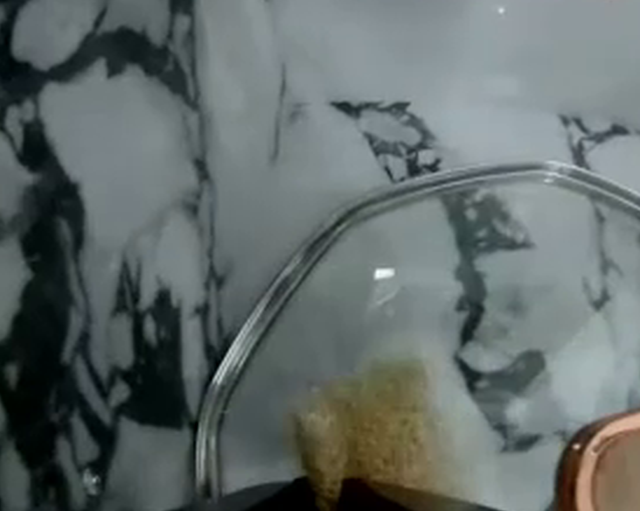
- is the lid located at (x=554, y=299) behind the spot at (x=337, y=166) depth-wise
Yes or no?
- no
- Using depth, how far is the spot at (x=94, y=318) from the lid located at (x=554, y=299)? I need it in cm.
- My estimate is 18.8 cm.
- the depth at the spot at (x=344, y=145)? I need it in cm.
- 22.4 cm or so.
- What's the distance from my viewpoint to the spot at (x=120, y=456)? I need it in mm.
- Depth: 91 mm.
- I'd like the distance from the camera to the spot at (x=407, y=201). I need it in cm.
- Around 19.3 cm.
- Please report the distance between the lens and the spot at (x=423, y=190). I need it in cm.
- Approximately 19.6 cm.
